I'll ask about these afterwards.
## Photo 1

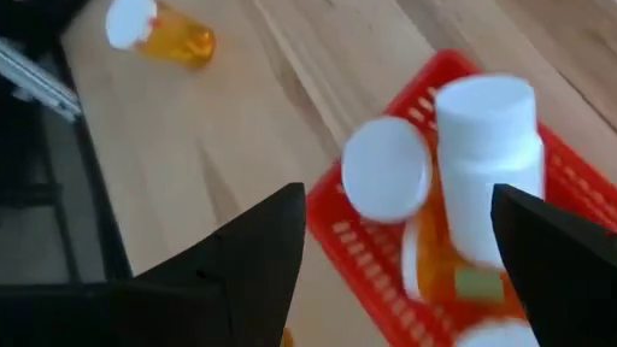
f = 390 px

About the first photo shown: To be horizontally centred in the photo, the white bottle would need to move left.
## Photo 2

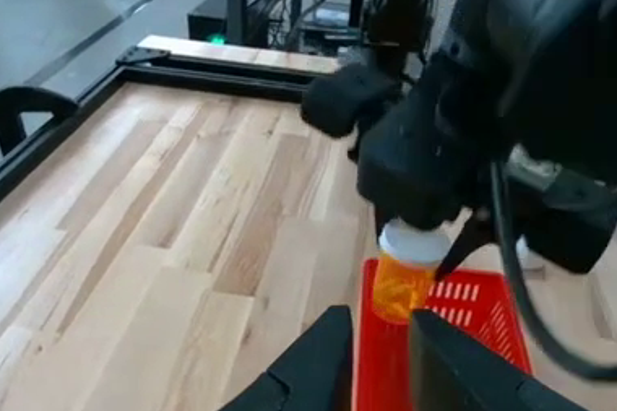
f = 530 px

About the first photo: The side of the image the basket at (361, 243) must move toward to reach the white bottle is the right.
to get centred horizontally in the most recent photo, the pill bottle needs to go left.
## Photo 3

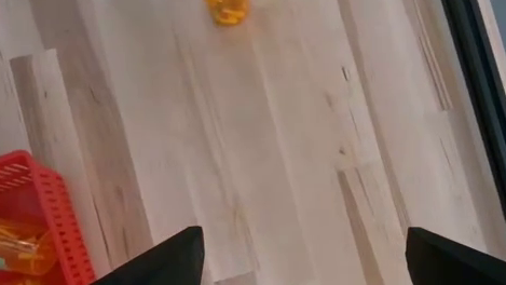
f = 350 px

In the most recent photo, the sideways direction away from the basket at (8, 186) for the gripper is right.
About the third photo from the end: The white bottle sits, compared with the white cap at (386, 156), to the right in the photo.
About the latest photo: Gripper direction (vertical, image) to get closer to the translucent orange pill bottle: up.
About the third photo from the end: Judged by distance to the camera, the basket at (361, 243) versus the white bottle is farther.
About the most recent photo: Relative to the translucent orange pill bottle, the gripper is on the right.
